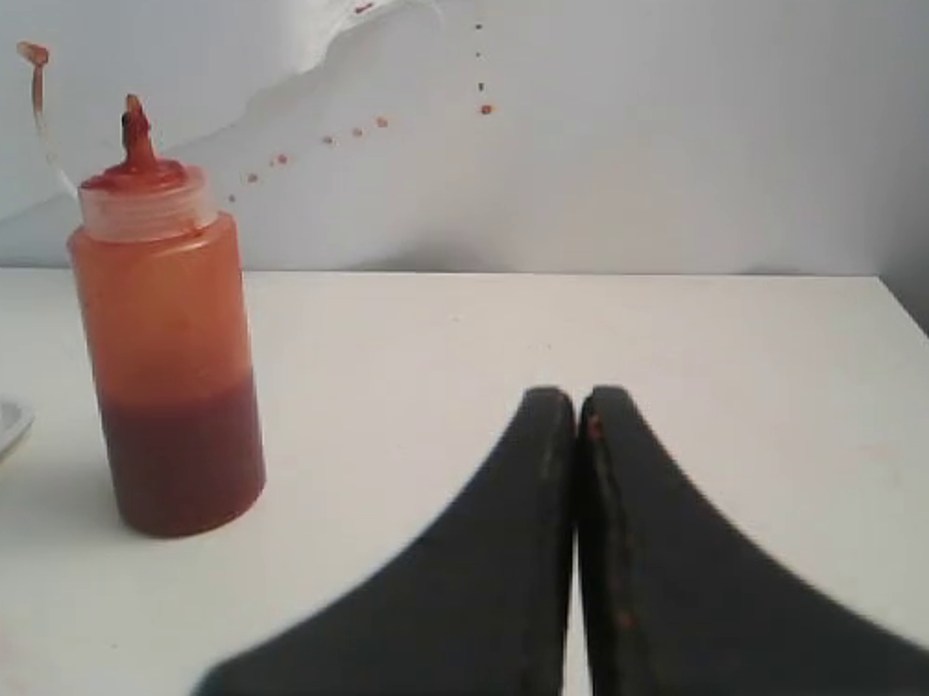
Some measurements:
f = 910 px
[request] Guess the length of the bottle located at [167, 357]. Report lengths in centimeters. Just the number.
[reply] 20.8
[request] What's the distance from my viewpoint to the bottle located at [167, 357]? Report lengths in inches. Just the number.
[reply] 16.2
